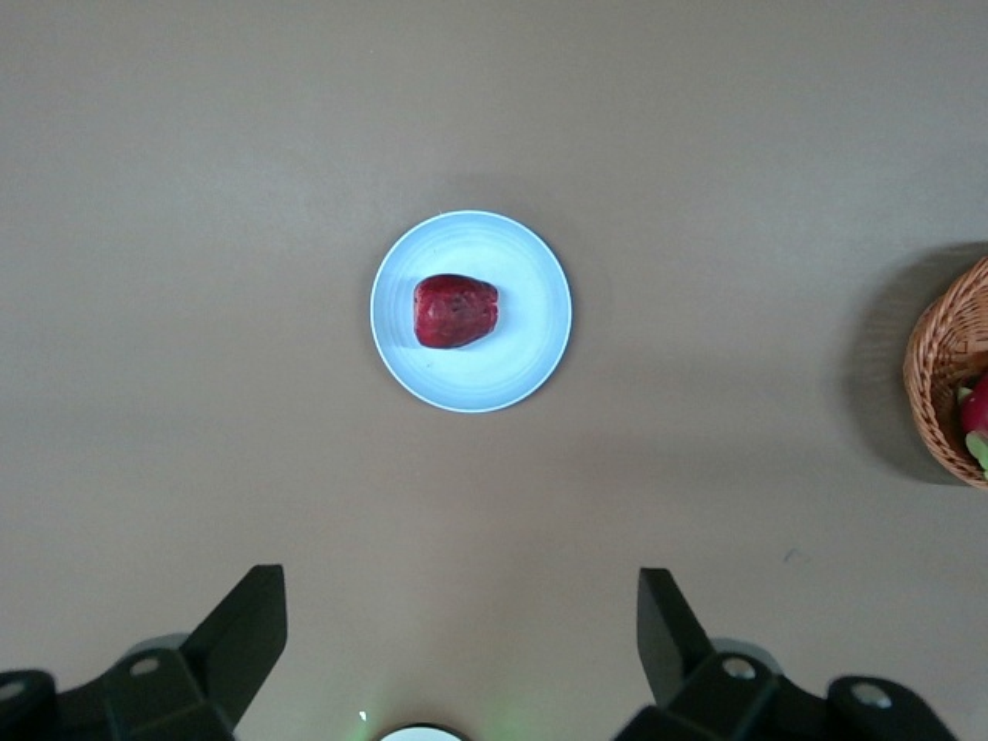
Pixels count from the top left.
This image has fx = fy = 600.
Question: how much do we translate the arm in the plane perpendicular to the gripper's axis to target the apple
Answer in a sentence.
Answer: Aiming the tool tip at the apple without moving forward requires 2.9 centimeters left and 9.0 centimeters up.

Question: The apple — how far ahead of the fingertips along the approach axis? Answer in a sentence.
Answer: Depth-wise, along the approach, the apple lies in front of the fingers by 39.4 centimeters.

